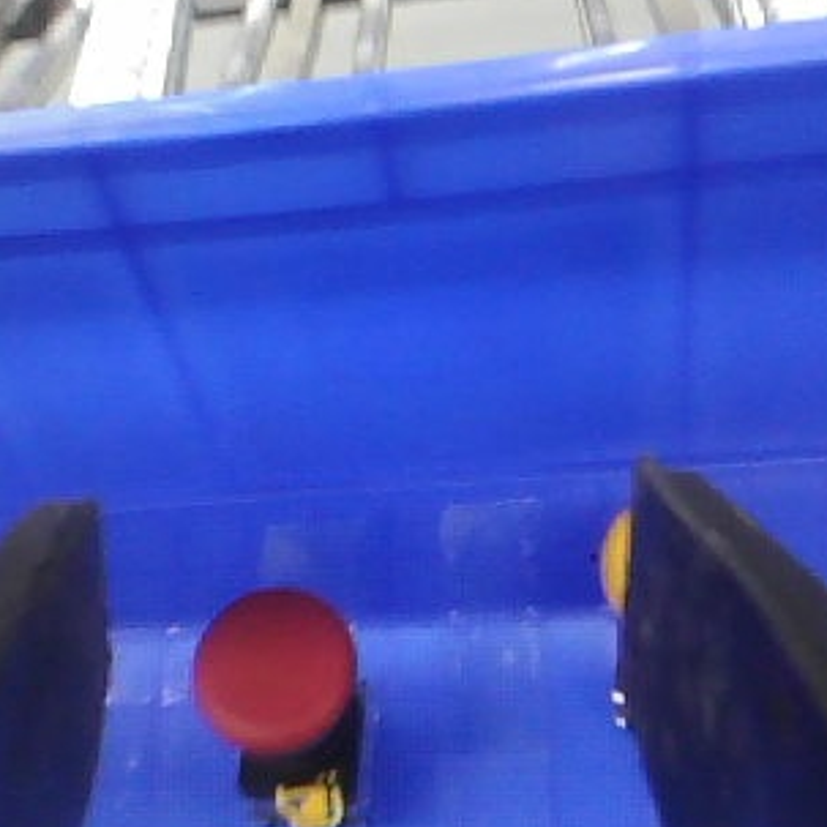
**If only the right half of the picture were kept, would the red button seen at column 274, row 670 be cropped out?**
yes

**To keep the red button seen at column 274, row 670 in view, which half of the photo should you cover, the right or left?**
right

